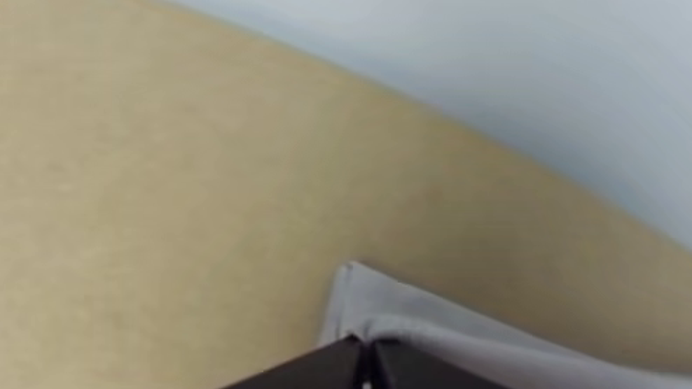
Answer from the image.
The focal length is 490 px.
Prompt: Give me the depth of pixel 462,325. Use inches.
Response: Approximately 8.7 inches

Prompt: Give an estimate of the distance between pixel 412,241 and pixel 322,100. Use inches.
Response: Approximately 3.8 inches

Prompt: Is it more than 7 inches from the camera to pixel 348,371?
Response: Nope

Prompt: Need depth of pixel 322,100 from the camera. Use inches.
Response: Approximately 10.8 inches

